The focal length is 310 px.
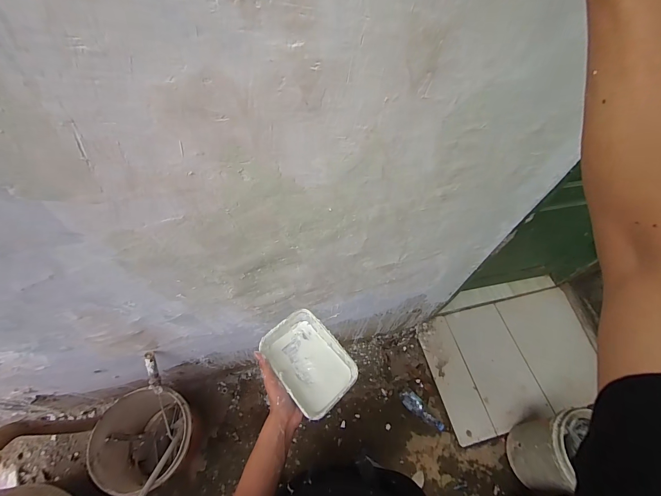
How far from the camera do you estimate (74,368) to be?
1017mm

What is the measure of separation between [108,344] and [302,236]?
2.389 ft

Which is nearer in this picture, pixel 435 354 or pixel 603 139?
pixel 603 139

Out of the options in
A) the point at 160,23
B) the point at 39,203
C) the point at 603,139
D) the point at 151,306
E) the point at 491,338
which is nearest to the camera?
the point at 603,139

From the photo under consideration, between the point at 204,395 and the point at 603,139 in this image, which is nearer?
the point at 603,139

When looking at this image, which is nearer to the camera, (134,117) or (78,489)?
(134,117)

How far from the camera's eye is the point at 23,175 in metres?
0.421

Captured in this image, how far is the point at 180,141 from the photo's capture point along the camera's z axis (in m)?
0.440

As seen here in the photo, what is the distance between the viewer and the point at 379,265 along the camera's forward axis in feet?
3.154

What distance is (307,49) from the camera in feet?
1.244

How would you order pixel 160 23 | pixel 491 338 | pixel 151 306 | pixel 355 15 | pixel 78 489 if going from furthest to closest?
pixel 491 338, pixel 78 489, pixel 151 306, pixel 355 15, pixel 160 23

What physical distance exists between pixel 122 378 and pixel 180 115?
1.228m

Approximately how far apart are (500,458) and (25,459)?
7.090 ft

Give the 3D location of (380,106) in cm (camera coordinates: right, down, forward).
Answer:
(7.7, -21.7, 47.5)

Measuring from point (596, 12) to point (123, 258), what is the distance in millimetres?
759

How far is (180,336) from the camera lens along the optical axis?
3.341 ft

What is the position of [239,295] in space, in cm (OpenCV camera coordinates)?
(-26.1, 13.6, 88.5)

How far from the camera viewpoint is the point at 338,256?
0.844m

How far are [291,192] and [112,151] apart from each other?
0.904ft

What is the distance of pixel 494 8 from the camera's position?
0.398 metres

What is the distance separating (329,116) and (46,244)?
0.523 meters

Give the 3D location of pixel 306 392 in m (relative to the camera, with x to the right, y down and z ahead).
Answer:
(-0.043, 0.262, 0.558)

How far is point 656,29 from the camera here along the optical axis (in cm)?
21.2
